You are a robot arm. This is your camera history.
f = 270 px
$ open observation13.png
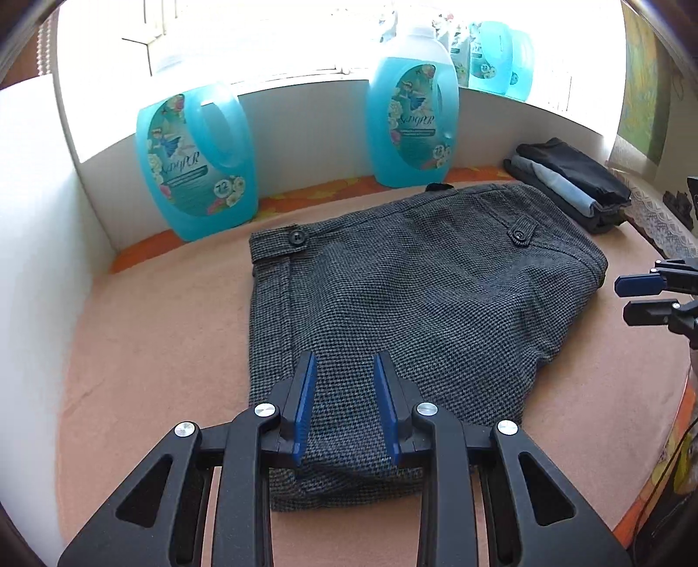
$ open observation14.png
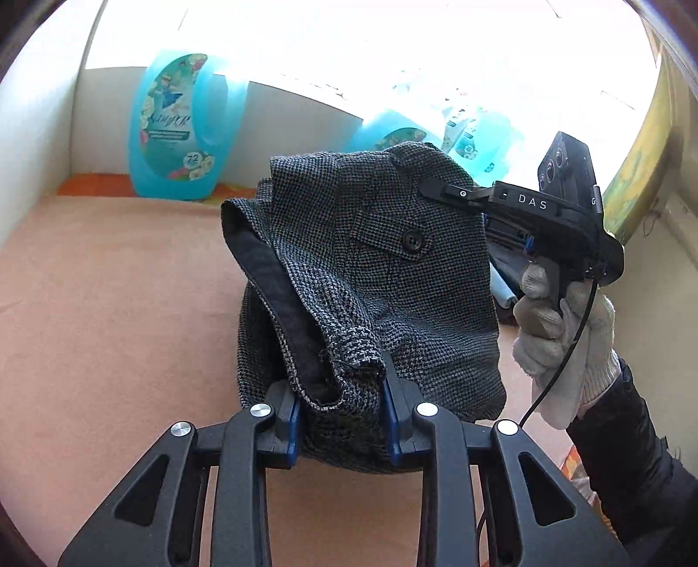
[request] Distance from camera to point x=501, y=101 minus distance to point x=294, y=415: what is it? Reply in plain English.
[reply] Looks like 44.2 centimeters.
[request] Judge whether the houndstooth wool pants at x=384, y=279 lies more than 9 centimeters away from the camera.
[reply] yes
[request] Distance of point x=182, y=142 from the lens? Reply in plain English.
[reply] It's about 26.7 centimeters away.
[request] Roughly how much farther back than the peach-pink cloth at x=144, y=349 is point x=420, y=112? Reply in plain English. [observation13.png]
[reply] Approximately 10.8 centimeters.
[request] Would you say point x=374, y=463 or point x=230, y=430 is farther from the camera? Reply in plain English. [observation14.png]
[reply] Point x=374, y=463, I'd say.
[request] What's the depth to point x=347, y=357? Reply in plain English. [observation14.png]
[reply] Roughly 9.8 centimeters.
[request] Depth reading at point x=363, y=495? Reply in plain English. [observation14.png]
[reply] 16.7 centimeters, roughly.
